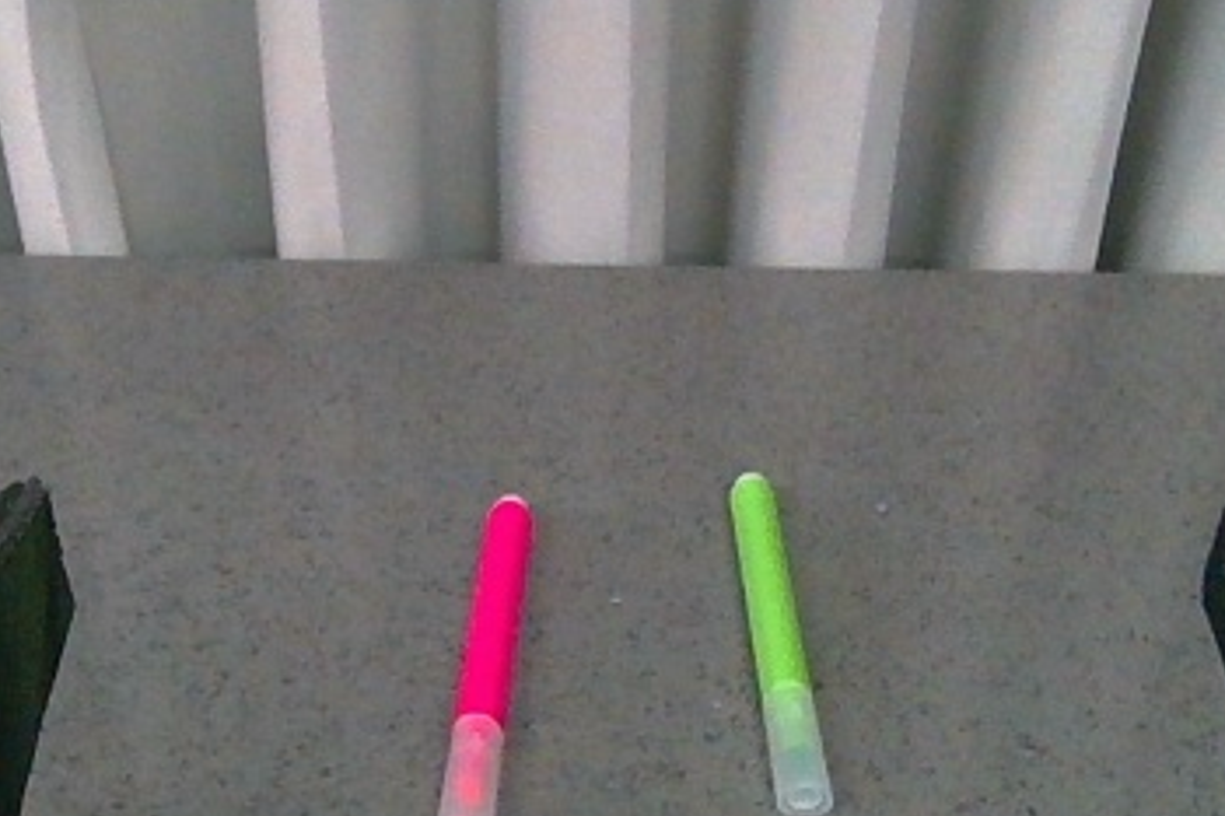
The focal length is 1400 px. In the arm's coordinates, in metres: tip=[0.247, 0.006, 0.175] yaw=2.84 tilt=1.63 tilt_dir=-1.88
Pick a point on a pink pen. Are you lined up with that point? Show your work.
Pink pen: at (481, 663)
Spot straight below the gripper: below the picture
Gap right in the picture: about -0.020 m
Gap up in the picture: about 0.237 m
Picture right, in the arm's axes = (cos(yaw), sin(yaw)) = (cos(2.84), sin(2.84)) = (-0.955, 0.297)
Picture up, in the arm's axes = (-sin(yaw), cos(yaw)) = (-0.297, -0.955)
Move = gap right * picture right + gap up * picture up = -0.020 * (-0.955, 0.297) + 0.237 * (-0.297, -0.955) = (-0.051, -0.232) m
Goal = tip + move = (0.247, 0.006) + (-0.051, -0.232) = (0.196, -0.226) m
Distance to move = sqrt((-0.051)^2 + (-0.232)^2) = 0.238 m
Lined up (within 0.02 m)? 0.238 >= 0.02, so no
